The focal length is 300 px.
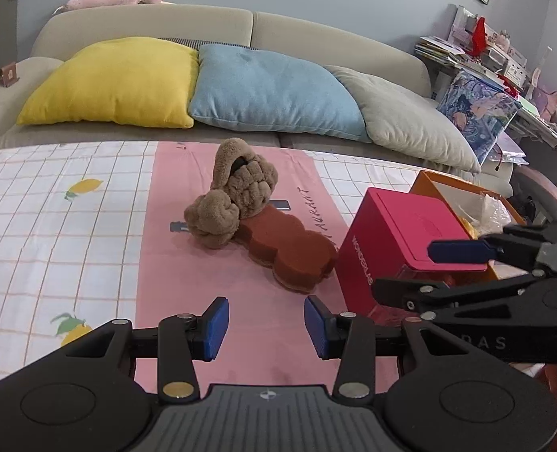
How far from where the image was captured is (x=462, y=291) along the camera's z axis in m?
0.12

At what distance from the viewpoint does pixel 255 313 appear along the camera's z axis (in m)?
0.30

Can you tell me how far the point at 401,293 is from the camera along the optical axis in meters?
0.16

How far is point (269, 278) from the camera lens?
1.129 feet

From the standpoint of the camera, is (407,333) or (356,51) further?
(356,51)

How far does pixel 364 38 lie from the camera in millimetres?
1216

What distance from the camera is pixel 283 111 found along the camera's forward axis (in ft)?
2.00

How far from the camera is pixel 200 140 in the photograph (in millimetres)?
575

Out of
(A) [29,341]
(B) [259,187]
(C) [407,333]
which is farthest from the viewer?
(B) [259,187]

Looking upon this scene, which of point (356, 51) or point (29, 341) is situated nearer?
point (29, 341)

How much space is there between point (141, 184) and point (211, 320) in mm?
383

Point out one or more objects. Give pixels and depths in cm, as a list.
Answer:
- checked lemon-print cloth (38, 213): 32.7 cm
- pink box (398, 241): 25.4 cm
- pink mat (170, 269): 32.1 cm

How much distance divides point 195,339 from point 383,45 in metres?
1.61

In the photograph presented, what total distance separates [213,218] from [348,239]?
0.16 meters

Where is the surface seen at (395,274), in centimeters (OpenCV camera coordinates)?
(10.5, 4.3, 25.1)

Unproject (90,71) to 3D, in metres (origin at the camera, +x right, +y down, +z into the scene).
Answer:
(-0.422, -0.356, 0.510)

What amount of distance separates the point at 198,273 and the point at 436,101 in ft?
4.89

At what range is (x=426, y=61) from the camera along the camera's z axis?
135.4cm
